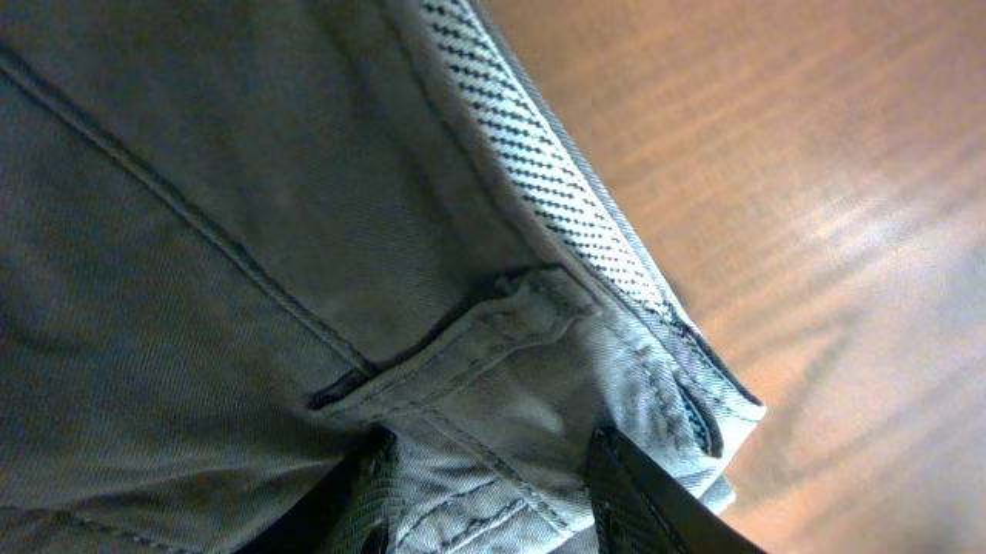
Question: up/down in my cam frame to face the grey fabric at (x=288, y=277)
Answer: Up

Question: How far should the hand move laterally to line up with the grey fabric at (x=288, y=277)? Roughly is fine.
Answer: Left: 0.04 meters

